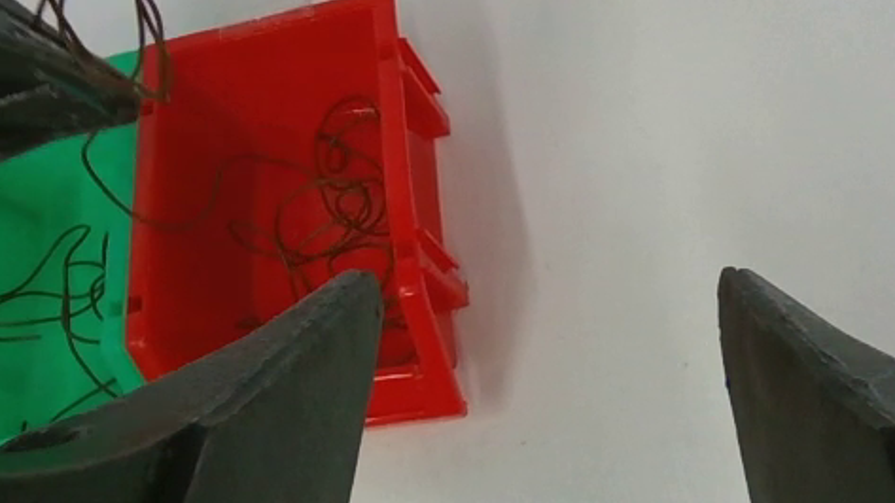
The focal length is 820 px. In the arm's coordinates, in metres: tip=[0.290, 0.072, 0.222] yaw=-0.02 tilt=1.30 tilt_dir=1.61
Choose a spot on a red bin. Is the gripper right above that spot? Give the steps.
Red bin: pixel (199, 140)
Where the gripper would land: (658, 426)
Offset right in the picture ≈ -0.199 m
Offset up in the picture ≈ 0.125 m
Picture right, in the arm's axes = (cos(yaw), sin(yaw)) = (cos(-0.02), sin(-0.02)) = (1.000, -0.020)
Picture up, in the arm's axes = (-sin(yaw), cos(yaw)) = (0.020, 1.000)
Move = offset right × picture right + offset up × picture up = -0.199 × (1.000, -0.020) + 0.125 × (0.020, 1.000) = (-0.197, 0.129) m
Target = tip + move = (0.290, 0.072) + (-0.197, 0.129) = (0.093, 0.201) m
Length of the move = √((-0.197)² + 0.129²) = 0.235 m
Lined up (within 0.02 m)? 0.235 ≥ 0.02, so no
